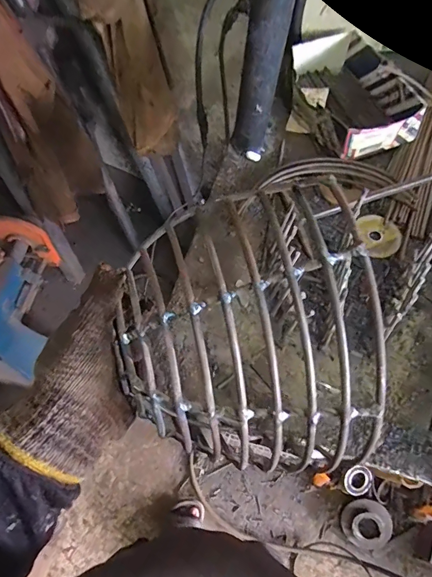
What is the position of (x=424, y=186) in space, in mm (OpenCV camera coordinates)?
(303, -148, 583)

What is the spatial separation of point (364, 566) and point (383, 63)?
121.4 cm

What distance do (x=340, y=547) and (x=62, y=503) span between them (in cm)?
111.3

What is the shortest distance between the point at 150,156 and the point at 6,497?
3.518 feet

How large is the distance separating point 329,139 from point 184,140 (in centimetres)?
81.1

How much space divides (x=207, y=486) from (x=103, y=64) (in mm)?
1191

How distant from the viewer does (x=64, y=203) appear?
1062mm

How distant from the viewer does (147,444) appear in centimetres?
123.7

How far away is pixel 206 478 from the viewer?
1189 mm

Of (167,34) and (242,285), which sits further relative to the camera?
(167,34)

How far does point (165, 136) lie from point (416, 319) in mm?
893

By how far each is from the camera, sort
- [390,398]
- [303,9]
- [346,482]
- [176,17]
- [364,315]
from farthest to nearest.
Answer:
[346,482], [176,17], [303,9], [364,315], [390,398]

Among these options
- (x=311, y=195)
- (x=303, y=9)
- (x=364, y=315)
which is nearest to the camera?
(x=364, y=315)

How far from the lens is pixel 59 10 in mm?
953

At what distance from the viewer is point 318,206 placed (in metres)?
0.594

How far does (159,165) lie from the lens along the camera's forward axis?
123.0 centimetres

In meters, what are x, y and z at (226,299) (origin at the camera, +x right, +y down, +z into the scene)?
(0.006, 0.007, 0.233)

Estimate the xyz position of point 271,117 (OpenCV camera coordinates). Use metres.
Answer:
(0.093, -0.285, 0.672)

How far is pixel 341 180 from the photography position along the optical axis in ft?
2.027

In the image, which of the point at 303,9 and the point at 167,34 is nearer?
the point at 303,9

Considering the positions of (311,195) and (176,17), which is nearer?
(311,195)

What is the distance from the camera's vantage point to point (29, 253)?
1174mm

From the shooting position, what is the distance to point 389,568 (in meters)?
1.093
